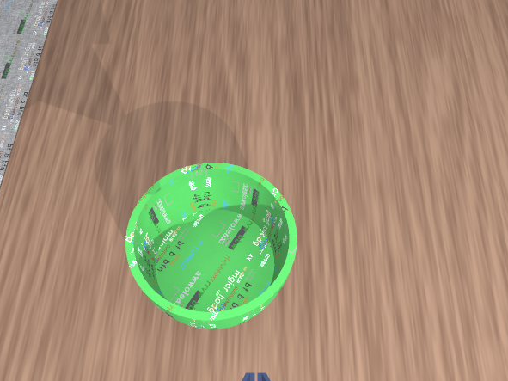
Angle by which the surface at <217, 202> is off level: 79°
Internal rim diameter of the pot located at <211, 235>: 0.092m
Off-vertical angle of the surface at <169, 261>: 90°
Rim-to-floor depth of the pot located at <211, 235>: 0.047m
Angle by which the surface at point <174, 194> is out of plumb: 5°
